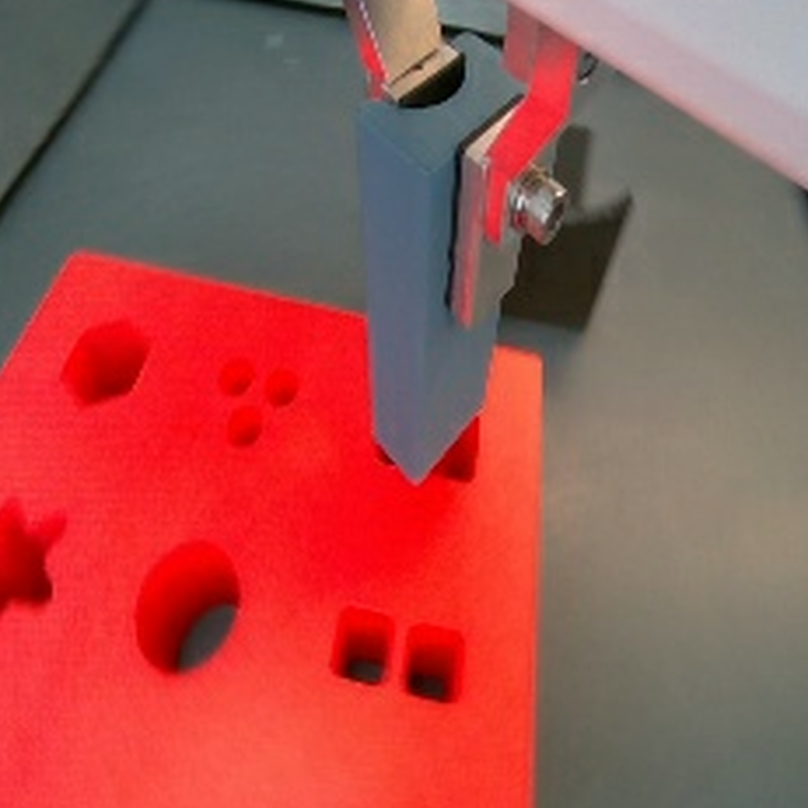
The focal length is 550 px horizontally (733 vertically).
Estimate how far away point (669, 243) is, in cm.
36.7
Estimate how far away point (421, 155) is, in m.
0.113
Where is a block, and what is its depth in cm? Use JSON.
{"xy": [431, 372], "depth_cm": 15.5}
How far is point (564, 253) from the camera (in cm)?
29.4
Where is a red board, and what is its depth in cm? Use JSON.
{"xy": [159, 449], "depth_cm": 21.8}
